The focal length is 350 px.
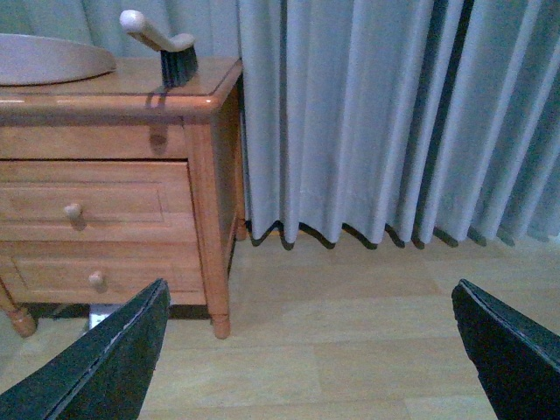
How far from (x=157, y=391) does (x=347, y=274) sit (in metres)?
0.522

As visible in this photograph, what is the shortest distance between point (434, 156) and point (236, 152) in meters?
0.511

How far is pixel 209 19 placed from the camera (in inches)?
28.66

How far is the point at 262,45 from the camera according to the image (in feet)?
2.431

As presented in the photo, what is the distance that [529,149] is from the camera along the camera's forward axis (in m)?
0.926

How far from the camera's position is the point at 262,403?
2.065 feet

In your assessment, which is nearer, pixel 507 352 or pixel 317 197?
pixel 507 352

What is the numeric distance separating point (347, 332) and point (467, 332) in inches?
28.28

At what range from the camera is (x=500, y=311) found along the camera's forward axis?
0.272ft

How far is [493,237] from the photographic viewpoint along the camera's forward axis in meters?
1.016

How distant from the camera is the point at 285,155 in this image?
2.828 ft

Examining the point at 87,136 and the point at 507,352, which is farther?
the point at 87,136

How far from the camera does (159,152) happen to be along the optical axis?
50.9 cm

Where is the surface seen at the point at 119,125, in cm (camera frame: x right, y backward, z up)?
(-22.5, -48.5, 12.4)

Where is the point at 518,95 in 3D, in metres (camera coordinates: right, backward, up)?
(0.575, -0.834, 0.286)

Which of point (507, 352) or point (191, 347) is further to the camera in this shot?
point (191, 347)

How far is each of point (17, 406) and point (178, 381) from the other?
2.263 ft

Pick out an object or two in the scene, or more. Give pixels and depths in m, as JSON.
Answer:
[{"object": "brush", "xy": [171, 52], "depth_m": 0.519}]
